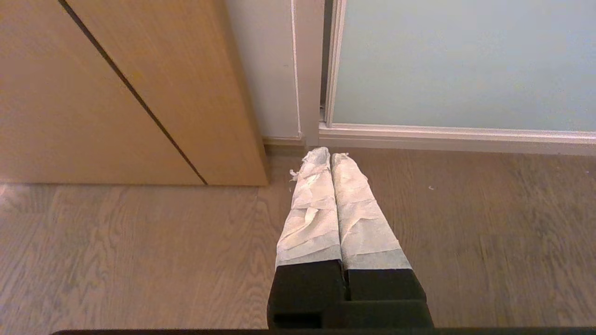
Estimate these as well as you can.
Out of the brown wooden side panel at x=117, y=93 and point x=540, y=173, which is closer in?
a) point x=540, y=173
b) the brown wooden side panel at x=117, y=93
b)
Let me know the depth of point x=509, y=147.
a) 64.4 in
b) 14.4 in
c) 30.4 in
c)
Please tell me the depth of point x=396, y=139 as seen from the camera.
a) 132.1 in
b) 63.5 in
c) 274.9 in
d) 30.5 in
d)
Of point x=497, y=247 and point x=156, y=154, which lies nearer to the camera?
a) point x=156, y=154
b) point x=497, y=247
a)
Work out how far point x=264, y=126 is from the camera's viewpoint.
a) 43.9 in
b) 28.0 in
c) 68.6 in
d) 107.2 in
b)
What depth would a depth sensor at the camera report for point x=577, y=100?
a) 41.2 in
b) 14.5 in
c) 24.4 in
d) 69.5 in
c)
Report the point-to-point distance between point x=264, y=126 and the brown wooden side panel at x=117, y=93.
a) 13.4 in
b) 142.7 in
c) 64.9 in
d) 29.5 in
a)
